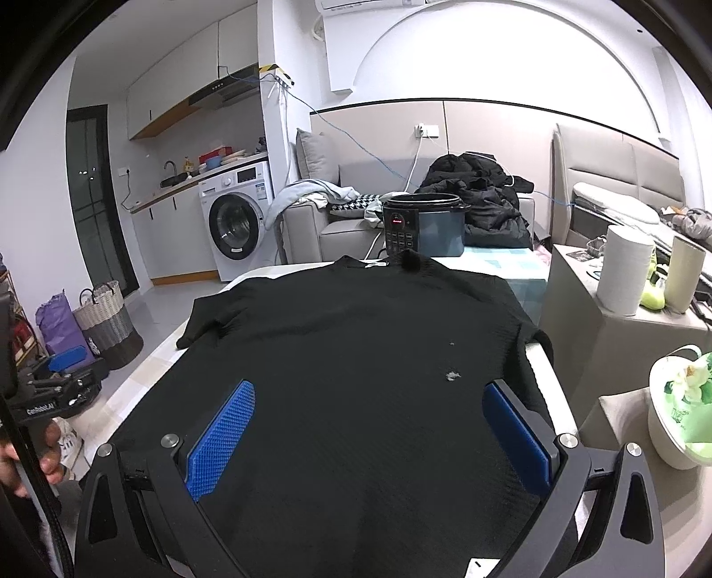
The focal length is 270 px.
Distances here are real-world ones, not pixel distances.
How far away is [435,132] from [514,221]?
1.59 m

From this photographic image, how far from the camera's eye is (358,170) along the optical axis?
220.4cm

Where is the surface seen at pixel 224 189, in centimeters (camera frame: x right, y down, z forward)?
(-104.9, -85.6, 171.9)

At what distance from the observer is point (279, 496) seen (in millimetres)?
191

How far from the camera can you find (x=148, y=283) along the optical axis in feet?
8.17

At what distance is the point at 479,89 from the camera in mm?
1824

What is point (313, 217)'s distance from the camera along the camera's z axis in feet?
5.03

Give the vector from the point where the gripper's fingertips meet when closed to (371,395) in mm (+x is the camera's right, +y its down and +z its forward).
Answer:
(9, 70, 171)

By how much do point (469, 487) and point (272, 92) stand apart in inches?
90.33

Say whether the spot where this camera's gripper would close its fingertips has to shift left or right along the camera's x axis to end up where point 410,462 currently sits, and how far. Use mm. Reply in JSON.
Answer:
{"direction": "right", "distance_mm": 43}

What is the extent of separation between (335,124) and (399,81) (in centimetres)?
77.1

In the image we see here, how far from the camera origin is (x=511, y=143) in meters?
2.00

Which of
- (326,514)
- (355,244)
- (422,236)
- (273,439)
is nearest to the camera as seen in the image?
(326,514)

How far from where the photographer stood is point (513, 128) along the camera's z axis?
1919 mm

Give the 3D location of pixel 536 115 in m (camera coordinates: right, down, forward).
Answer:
(1.692, -1.841, 1.783)

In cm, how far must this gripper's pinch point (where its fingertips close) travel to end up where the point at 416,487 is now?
14.9

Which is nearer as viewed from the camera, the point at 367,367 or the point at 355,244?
the point at 367,367

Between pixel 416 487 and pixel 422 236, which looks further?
pixel 422 236

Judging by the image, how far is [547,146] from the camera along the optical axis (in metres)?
1.91

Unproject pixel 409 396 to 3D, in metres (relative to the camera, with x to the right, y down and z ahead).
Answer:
(0.053, 0.107, 0.293)

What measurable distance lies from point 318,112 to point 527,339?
8.649 feet

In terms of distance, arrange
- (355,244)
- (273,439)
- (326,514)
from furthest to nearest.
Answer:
(355,244) → (273,439) → (326,514)

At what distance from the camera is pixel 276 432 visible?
0.26 m

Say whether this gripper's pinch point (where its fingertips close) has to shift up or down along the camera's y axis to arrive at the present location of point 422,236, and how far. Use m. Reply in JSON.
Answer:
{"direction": "up", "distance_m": 0.244}

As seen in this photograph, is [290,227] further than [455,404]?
Yes

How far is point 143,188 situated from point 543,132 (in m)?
4.48

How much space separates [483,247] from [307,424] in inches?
38.09
